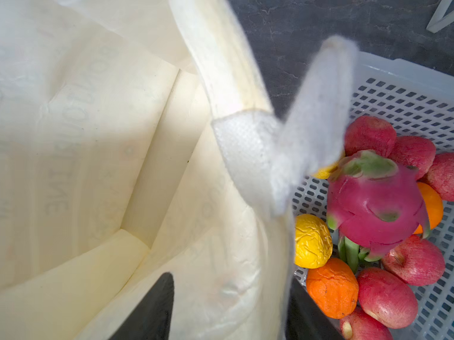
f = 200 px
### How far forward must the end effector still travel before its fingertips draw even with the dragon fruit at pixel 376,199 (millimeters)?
96

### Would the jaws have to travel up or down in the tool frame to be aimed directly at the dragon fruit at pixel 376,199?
down

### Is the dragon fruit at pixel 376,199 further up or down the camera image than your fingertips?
up

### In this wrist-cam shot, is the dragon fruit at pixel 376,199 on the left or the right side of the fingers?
right

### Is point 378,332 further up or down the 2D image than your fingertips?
down

